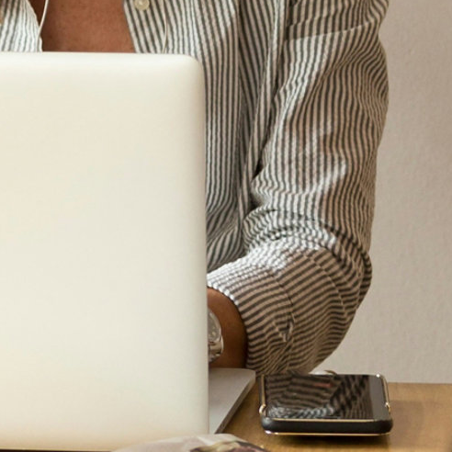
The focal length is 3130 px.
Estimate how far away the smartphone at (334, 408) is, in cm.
177.4
